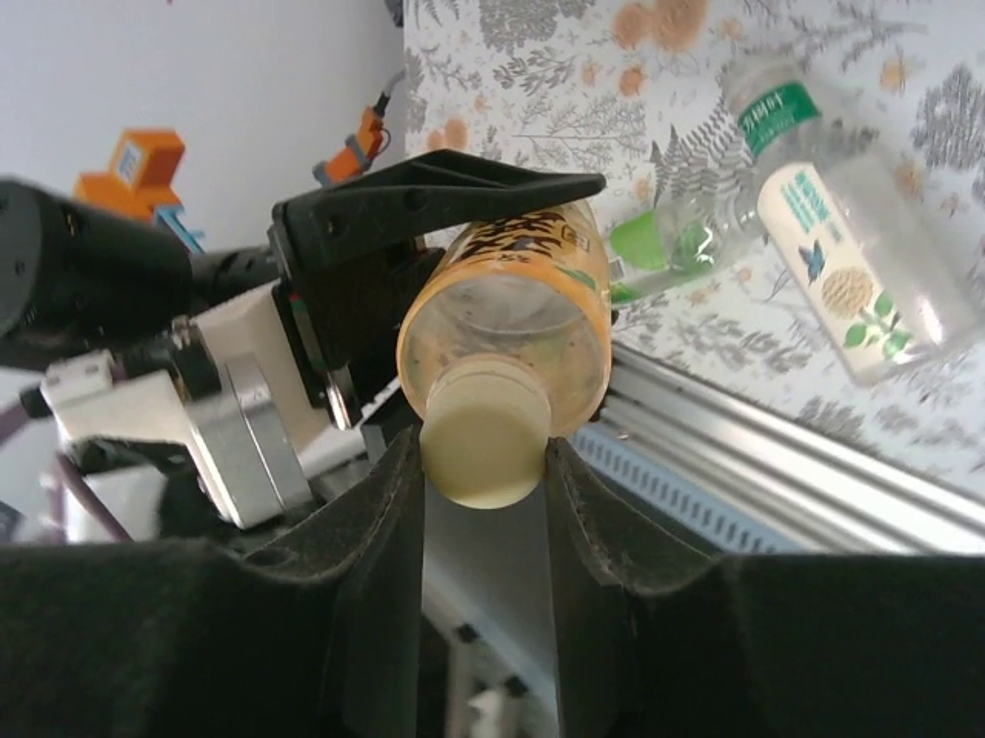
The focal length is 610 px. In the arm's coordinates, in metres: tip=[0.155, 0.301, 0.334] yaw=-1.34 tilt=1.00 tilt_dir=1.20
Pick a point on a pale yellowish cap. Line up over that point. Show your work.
Pale yellowish cap: pixel (482, 438)
Spot straight below the gripper: (488, 444)
Gap right in the picture ≈ 0.008 m
Gap up in the picture ≈ 0.006 m
Picture right, in the arm's axes = (cos(yaw), sin(yaw)) = (cos(-1.34), sin(-1.34)) = (0.229, -0.973)
Picture up, in the arm's axes = (-sin(yaw), cos(yaw)) = (0.973, 0.229)
Move = gap right * picture right + gap up * picture up = 0.008 * (0.229, -0.973) + 0.006 * (0.973, 0.229) = (0.008, -0.006) m
Goal = tip + move = (0.155, 0.301) + (0.008, -0.006) = (0.163, 0.295) m
Distance to move = sqrt(0.008^2 + (-0.006)^2) = 0.010 m
Lined up to begin with (within 0.02 m)? 0.010 < 0.02, so yes
